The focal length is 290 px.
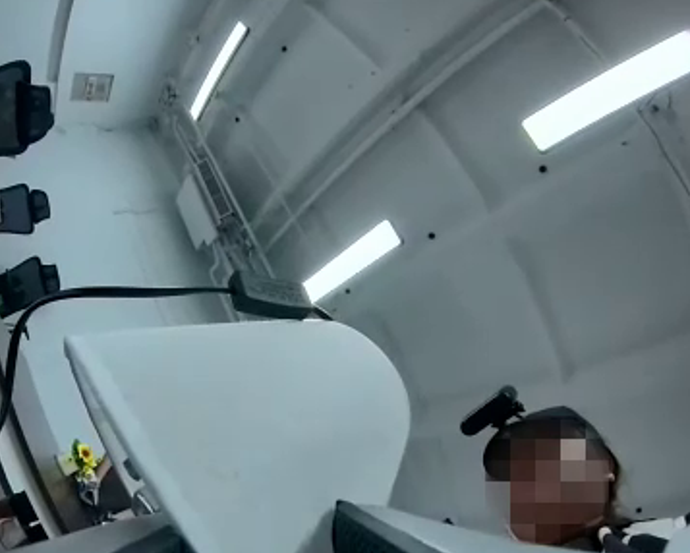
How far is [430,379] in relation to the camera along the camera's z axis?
2832mm

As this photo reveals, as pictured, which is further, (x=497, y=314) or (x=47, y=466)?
(x=497, y=314)

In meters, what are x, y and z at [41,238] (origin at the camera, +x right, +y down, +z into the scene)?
(-3.208, -0.676, 2.240)

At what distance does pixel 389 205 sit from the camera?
9.100ft

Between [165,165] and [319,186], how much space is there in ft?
8.770

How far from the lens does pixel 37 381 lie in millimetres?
1562

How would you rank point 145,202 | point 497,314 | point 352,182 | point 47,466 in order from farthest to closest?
point 145,202
point 352,182
point 497,314
point 47,466

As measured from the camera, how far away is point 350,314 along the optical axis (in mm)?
3162

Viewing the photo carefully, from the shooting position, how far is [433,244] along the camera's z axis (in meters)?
2.625

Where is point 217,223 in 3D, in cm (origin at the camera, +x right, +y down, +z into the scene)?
(-140.5, -65.9, 318.9)

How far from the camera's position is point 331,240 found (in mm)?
3142

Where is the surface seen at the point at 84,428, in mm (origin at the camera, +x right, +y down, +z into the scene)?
(-2300, 1234, 1687)

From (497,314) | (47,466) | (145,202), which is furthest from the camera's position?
(145,202)

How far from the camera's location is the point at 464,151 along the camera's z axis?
236.8cm

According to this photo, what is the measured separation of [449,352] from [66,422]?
362.3 cm

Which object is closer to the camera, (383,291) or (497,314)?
(497,314)

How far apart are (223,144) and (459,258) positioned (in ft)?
10.527

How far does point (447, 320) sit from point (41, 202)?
393.4cm

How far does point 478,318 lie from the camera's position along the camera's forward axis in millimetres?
2515

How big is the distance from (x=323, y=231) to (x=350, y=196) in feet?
1.521

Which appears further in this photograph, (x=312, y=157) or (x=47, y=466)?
(x=312, y=157)

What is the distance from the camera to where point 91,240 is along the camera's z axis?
2677 mm

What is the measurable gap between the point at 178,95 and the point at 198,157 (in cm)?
94.2
